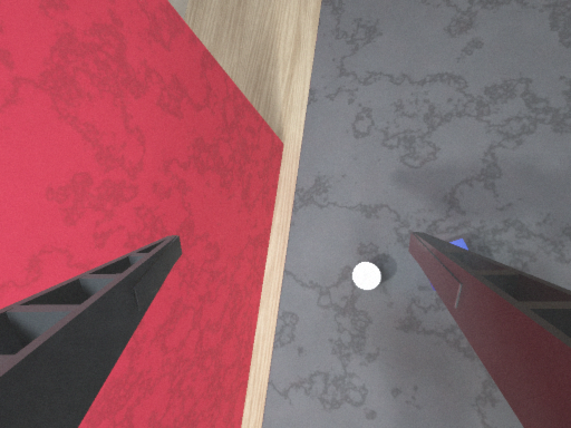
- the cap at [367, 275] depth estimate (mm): 232
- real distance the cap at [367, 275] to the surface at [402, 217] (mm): 65
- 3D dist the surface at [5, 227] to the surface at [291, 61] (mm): 1114
